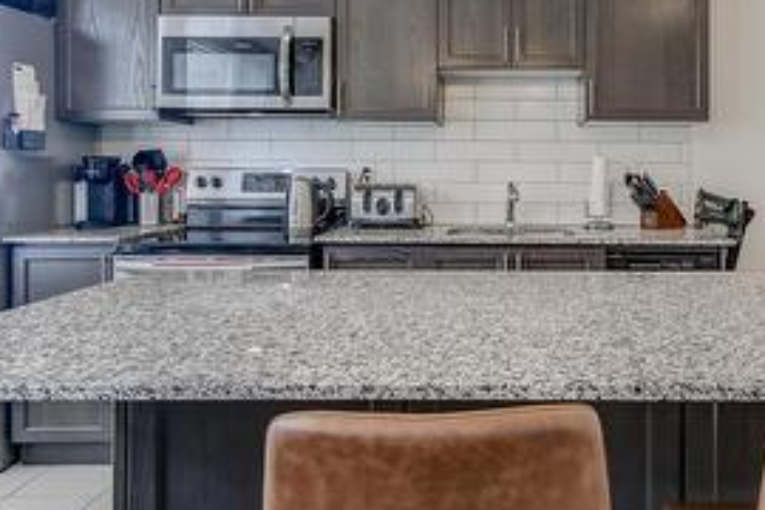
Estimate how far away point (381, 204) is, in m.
3.53
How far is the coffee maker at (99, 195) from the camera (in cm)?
353.1
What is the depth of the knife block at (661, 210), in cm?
358.0
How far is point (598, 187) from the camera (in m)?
3.58
